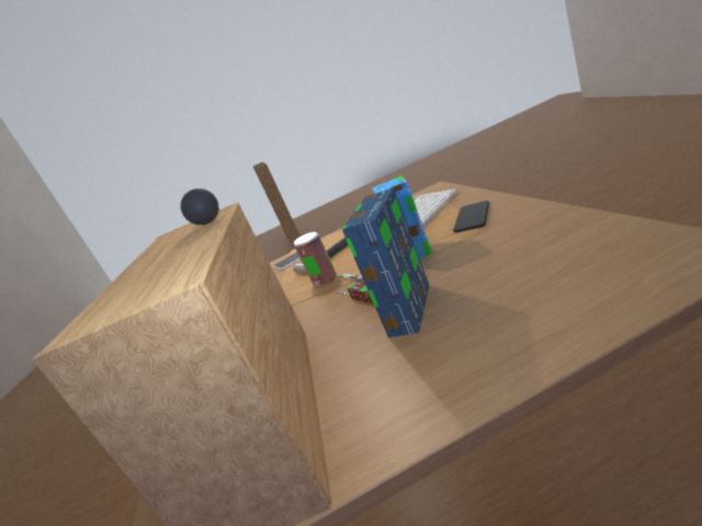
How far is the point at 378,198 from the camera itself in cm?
73.4

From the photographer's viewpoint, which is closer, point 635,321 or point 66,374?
point 66,374

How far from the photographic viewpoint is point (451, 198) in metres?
1.256

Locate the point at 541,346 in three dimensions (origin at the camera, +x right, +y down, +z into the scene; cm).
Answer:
(25.5, 11.2, 56.9)

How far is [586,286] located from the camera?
2.122 ft

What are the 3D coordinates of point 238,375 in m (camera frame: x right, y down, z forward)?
(-0.106, 0.106, 0.401)

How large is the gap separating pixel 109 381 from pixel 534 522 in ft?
3.929

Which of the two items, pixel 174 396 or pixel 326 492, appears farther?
pixel 326 492

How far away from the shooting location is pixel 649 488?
3.634 feet

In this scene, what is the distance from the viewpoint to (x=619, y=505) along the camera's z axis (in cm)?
109.9

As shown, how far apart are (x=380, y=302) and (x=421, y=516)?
3.018 feet

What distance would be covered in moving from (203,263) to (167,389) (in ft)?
0.414

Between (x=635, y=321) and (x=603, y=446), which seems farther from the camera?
(x=603, y=446)

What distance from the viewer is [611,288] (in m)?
0.620

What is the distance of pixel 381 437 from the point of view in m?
0.535

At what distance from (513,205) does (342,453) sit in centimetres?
75.2

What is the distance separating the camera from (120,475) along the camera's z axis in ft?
6.720
